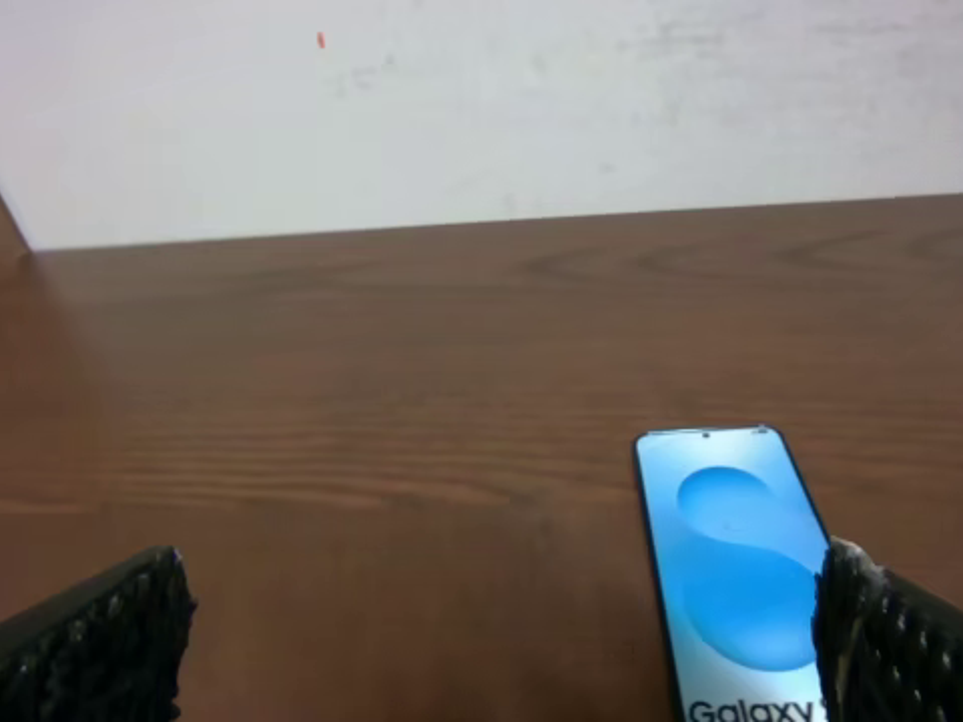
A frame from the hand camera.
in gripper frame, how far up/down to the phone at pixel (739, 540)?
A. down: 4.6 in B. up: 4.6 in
A
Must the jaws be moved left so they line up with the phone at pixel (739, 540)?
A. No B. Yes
A
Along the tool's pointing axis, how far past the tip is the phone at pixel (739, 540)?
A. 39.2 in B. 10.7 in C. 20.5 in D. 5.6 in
D
